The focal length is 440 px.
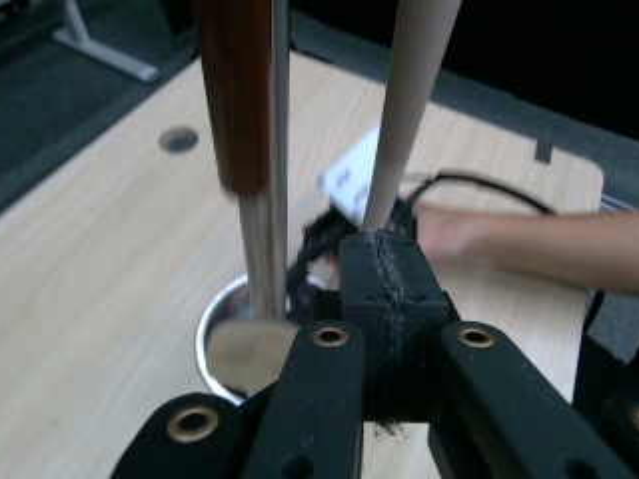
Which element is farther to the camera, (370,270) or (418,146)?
(418,146)

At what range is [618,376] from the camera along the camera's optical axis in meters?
0.50

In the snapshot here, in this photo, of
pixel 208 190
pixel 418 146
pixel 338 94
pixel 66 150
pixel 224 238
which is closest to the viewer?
pixel 224 238

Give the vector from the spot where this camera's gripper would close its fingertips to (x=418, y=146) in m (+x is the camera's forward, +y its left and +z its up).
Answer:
(0.467, -0.119, 0.133)

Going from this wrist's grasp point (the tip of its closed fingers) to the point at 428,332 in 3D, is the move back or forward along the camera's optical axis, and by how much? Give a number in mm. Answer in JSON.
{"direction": "back", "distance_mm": 32}

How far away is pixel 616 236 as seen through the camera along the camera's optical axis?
38.4 centimetres

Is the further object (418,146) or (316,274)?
(418,146)

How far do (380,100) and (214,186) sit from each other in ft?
0.92

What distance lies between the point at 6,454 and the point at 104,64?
1747 millimetres

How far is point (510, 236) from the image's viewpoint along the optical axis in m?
0.40

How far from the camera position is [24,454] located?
1.143ft

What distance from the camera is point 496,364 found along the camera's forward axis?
0.211 feet

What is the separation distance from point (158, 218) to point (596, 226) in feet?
1.46

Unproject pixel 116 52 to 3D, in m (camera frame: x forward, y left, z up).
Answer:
(1.739, 0.800, 0.739)

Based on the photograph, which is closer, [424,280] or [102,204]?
[424,280]

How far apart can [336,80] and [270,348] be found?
1.604ft

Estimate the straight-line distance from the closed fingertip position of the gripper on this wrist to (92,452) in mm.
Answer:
348

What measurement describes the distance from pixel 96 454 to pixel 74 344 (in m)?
0.10

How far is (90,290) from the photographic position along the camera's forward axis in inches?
17.05

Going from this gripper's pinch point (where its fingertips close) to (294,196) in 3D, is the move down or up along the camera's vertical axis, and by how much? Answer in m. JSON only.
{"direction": "up", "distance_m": 0.059}

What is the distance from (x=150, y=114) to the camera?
1.920 ft

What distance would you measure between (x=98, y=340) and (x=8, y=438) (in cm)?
9.5

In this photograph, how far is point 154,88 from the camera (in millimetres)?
1674

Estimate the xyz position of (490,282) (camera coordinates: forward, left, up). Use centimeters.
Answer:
(46.3, -18.5, -4.7)

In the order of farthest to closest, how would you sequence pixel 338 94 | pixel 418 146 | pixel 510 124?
pixel 510 124 → pixel 338 94 → pixel 418 146

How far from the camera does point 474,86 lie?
170.1 cm

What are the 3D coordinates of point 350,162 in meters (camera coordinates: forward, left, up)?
(0.336, -0.024, 0.060)
